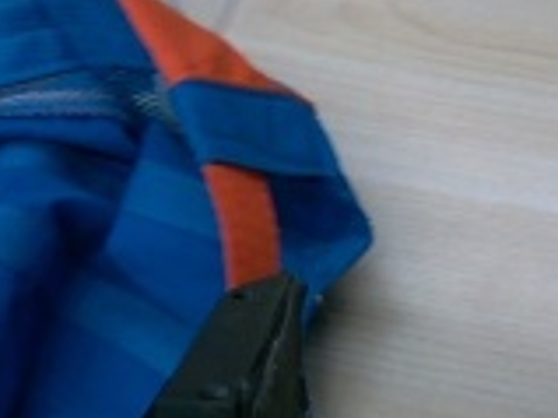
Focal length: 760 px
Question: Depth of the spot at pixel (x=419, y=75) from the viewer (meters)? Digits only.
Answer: 0.21

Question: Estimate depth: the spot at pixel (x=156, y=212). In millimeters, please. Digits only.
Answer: 189

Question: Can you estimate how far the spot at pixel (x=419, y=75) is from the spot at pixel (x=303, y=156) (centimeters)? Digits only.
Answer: 6

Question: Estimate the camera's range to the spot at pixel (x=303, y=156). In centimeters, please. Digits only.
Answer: 17

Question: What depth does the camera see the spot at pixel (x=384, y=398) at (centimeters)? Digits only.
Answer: 17

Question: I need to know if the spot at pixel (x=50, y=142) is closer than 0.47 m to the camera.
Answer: Yes

